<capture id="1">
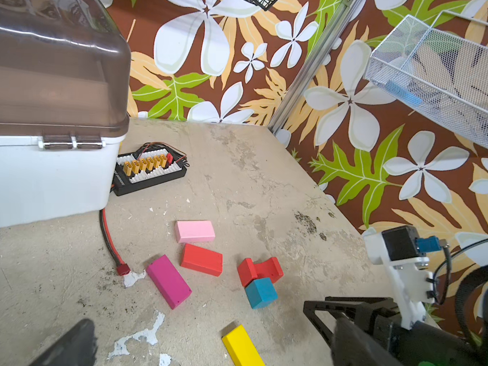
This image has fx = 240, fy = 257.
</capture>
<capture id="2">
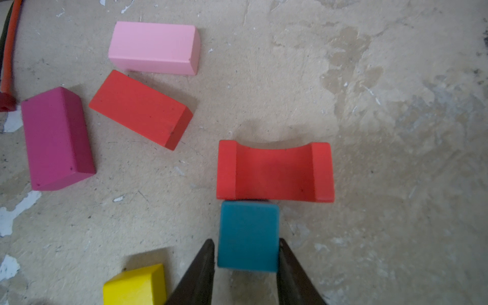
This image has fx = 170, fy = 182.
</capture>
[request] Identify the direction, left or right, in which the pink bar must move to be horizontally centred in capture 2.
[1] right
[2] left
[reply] 1
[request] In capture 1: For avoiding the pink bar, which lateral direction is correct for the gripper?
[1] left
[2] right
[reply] 2
